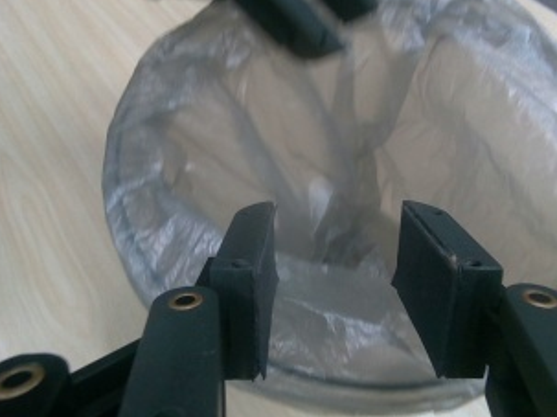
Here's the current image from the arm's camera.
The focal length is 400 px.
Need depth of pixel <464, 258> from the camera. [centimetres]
7.3 cm.

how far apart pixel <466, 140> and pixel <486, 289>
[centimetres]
10.6 cm.

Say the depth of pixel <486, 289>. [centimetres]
7.1 cm.

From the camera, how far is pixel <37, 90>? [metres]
0.365 m.

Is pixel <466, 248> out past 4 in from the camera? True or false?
False.

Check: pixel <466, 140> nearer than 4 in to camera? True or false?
False.

